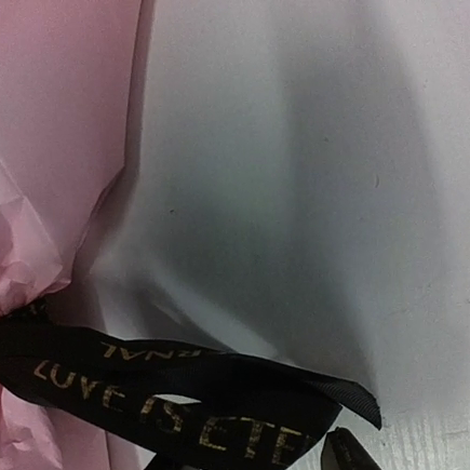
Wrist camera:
<question>In tool terms, how much left/right and up/down until the tool tip points at the pink paper at <25, 78>?
(A) right: 0.076 meters; up: 0.098 meters
(B) right: 0.076 meters; down: 0.098 meters
(C) left: 0.076 meters; up: 0.098 meters
(D) left: 0.076 meters; down: 0.098 meters</question>
<answer>(C) left: 0.076 meters; up: 0.098 meters</answer>
